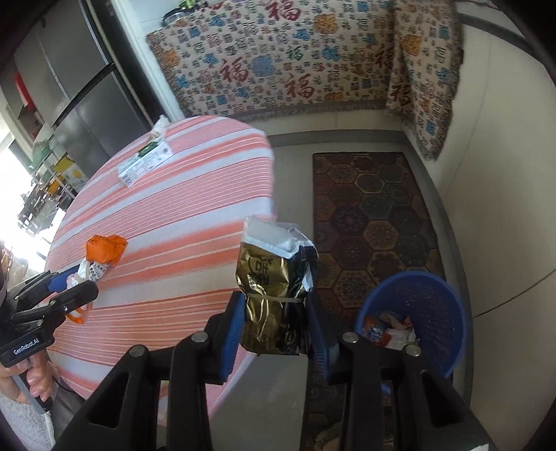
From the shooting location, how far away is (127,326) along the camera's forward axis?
21.0cm

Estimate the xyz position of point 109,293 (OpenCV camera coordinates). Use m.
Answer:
(-0.249, 0.081, 0.240)

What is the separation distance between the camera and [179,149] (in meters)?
0.386

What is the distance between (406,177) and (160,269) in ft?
3.161

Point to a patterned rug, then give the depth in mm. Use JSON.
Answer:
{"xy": [375, 215], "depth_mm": 732}

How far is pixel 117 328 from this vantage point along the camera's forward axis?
0.211m

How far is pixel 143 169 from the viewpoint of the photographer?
1.118ft

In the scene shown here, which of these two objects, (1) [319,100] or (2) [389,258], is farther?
(1) [319,100]

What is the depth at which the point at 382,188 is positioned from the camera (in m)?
0.787

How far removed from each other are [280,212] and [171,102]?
27.61 inches

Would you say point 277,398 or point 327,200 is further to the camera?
point 327,200

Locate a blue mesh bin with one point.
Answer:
(417, 312)

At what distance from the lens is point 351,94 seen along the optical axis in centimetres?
70.0

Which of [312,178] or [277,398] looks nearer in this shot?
[277,398]

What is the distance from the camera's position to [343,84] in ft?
2.178

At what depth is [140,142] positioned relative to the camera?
45.9 cm

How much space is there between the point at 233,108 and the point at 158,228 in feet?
2.497

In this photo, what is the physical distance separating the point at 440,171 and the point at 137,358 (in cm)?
87.2

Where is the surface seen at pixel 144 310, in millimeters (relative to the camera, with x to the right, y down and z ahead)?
(-164, 89, 219)
